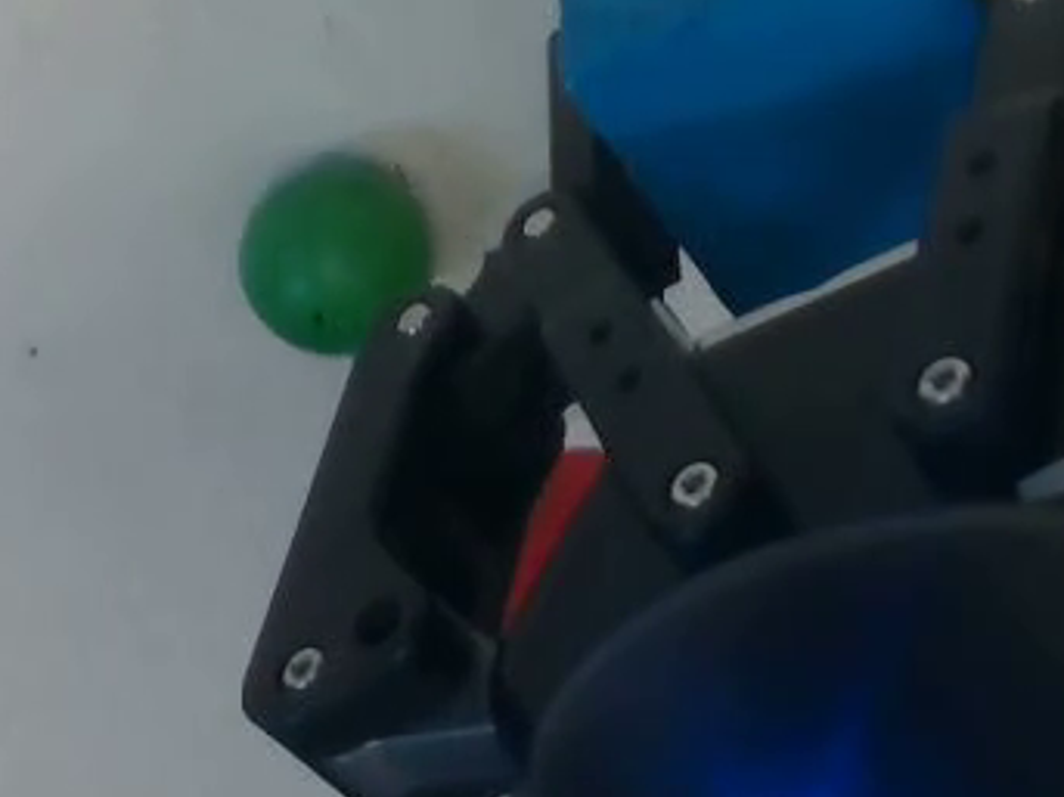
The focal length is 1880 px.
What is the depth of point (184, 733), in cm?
58.5
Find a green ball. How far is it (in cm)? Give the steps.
Location: (339, 240)
Edges: (262, 315), (406, 184)
Span in the image = √((406 - 262)² + (315 - 184)²) = 195 px
Physical span ≈ 4.3 cm
Depth = focal length · physical span / span in the image = 1880 · 4.3 / 195 = 41.5 cm
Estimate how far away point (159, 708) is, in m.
0.577
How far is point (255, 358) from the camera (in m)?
0.475
